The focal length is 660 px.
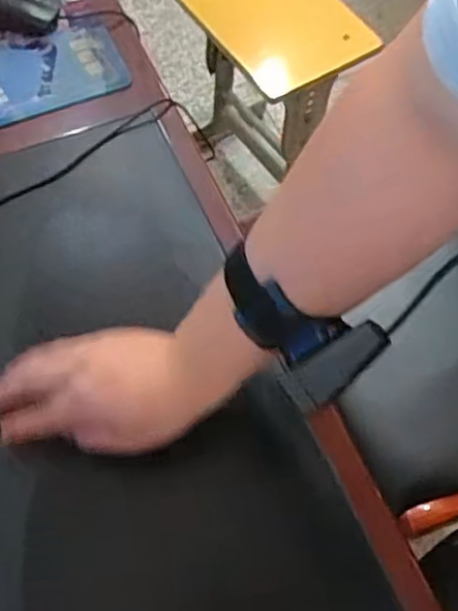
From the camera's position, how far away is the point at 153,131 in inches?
26.00

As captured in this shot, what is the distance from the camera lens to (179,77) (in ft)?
5.591

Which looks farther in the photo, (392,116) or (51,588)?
(51,588)

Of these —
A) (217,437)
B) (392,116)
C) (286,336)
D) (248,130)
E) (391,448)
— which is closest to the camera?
(392,116)

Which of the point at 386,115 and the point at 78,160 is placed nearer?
the point at 386,115

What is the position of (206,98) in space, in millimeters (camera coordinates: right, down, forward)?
(-60, -490, 1661)

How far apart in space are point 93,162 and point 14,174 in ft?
0.242

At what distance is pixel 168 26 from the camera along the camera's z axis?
1.784 meters

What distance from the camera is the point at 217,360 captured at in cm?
43.0

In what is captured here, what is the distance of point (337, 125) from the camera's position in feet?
1.266

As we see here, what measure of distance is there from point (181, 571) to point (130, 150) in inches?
15.29

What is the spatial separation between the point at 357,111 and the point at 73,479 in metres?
0.336

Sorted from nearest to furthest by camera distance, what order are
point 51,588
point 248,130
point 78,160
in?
1. point 51,588
2. point 78,160
3. point 248,130

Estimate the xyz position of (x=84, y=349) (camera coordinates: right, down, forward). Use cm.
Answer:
(-10.3, 3.2, 46.3)

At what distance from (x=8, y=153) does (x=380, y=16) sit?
1.431 meters

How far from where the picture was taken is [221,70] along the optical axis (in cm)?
145.7

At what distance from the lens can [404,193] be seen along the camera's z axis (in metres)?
0.386

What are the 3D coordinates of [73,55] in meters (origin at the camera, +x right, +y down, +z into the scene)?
(-0.159, -0.252, 0.694)

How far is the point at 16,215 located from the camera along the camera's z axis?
0.608 metres

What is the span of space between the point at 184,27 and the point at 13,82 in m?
1.185

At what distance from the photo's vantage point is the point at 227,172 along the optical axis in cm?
150.6

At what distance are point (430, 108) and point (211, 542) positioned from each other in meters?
0.357
